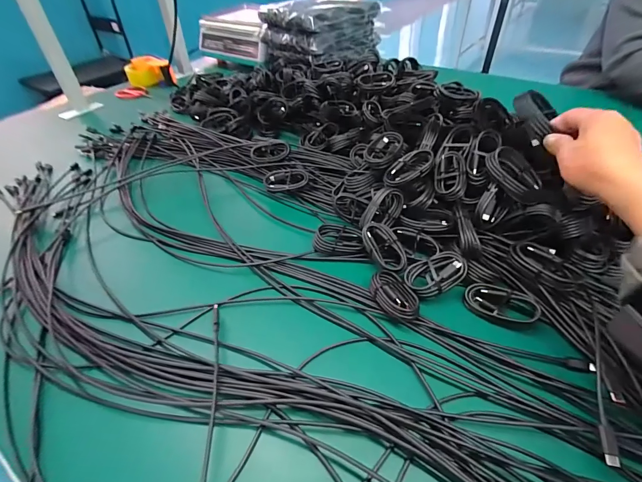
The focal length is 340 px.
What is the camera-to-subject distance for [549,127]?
37.5cm

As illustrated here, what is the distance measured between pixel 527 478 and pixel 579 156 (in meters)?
0.283

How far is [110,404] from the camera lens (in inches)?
13.16

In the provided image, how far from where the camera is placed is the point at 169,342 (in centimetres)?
37.3

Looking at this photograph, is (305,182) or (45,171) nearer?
(305,182)

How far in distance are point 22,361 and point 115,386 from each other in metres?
0.119

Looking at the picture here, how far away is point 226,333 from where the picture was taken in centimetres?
39.6

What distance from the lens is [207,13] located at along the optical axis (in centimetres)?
112.6

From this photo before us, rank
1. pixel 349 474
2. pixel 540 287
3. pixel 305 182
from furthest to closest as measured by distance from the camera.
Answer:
pixel 305 182, pixel 540 287, pixel 349 474

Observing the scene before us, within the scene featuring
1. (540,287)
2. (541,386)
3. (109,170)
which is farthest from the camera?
(109,170)

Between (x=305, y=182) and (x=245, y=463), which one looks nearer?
(x=245, y=463)

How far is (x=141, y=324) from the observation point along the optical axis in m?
0.385

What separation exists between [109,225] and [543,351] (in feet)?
2.031

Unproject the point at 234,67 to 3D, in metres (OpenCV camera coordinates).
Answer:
(-0.315, -0.628, 1.242)

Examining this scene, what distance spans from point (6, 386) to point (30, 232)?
0.859ft

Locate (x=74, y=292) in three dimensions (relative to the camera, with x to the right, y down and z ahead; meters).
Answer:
(-0.316, 0.066, 0.438)

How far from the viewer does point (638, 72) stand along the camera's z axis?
0.782 meters

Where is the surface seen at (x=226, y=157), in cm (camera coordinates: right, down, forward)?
(-18.1, -15.9, 65.5)

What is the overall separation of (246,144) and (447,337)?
0.498m

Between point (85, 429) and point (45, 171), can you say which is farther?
point (45, 171)

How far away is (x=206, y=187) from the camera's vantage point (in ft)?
1.939

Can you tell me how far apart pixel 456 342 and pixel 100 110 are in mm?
1020

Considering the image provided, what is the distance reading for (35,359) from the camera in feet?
1.177
